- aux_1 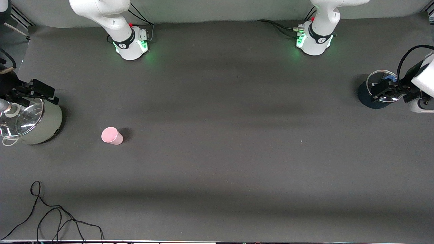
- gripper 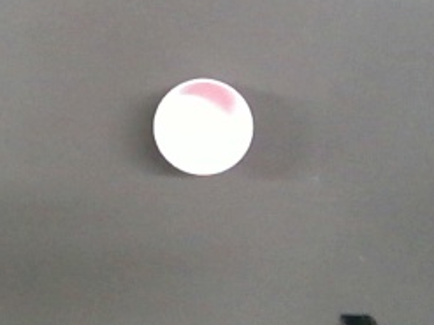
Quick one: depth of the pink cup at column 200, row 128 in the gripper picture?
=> 57.9 centimeters
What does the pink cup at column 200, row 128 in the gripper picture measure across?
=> 8.4 centimeters
